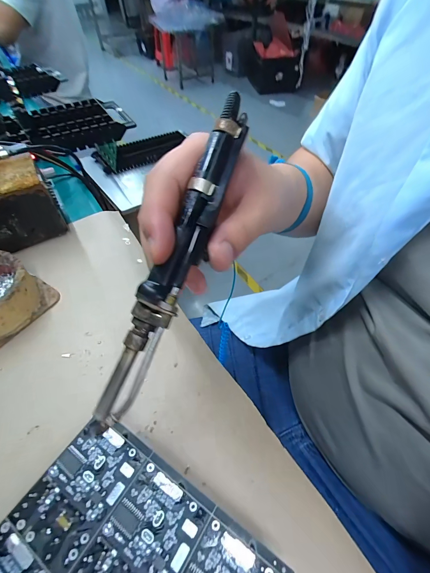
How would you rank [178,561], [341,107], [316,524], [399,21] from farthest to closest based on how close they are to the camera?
[341,107], [399,21], [316,524], [178,561]

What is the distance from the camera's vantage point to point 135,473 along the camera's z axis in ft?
0.532

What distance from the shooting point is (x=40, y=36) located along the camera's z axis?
3.159ft

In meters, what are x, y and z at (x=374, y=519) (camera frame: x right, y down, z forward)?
(0.160, 0.233, 0.273)

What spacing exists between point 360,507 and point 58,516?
0.287 metres

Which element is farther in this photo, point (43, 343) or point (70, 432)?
point (43, 343)

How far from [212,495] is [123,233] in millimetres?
283

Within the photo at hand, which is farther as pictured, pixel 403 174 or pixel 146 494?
pixel 403 174

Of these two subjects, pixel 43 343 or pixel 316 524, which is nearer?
pixel 316 524

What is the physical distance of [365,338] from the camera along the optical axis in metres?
0.237

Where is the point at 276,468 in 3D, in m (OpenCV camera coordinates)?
(0.042, 0.125, 0.187)

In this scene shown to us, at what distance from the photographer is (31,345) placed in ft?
0.797

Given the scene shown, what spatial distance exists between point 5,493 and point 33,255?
0.766 ft

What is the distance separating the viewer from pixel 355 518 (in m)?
0.277

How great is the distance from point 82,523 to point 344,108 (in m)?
0.391

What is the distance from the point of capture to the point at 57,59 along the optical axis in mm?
1069

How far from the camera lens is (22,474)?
0.182 metres

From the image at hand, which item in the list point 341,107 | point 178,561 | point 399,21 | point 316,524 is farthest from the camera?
point 341,107

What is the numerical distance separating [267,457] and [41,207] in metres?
0.324

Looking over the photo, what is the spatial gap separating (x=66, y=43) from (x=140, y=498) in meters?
1.485

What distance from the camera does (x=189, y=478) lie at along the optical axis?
0.597 feet

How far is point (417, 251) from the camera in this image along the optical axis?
0.195 meters

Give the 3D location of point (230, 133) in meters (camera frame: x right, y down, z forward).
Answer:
(0.009, -0.087, 0.156)
